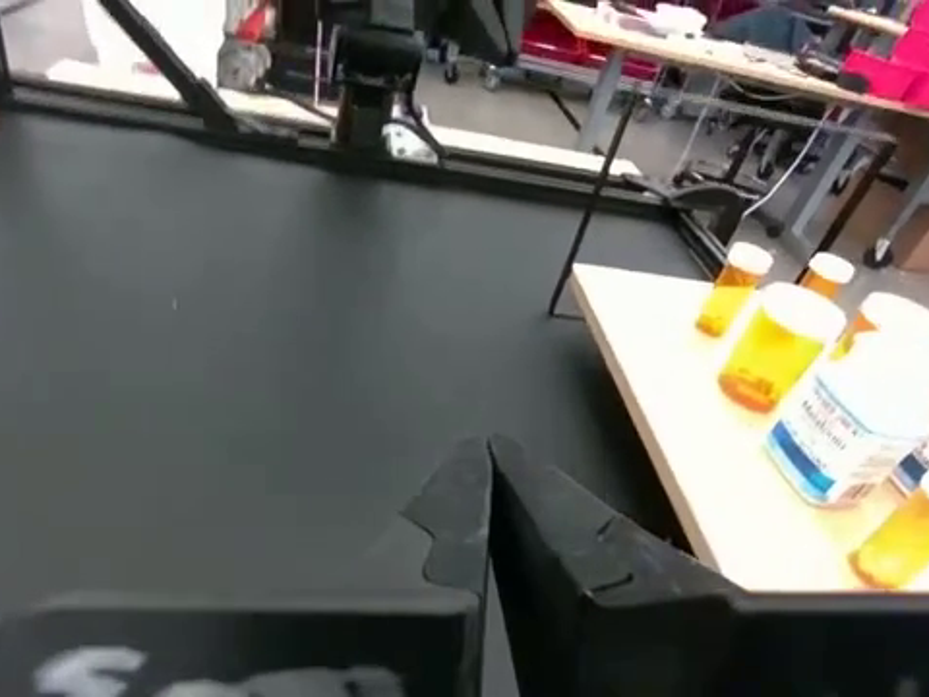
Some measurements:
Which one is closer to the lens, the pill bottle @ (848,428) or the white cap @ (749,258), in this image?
pill bottle
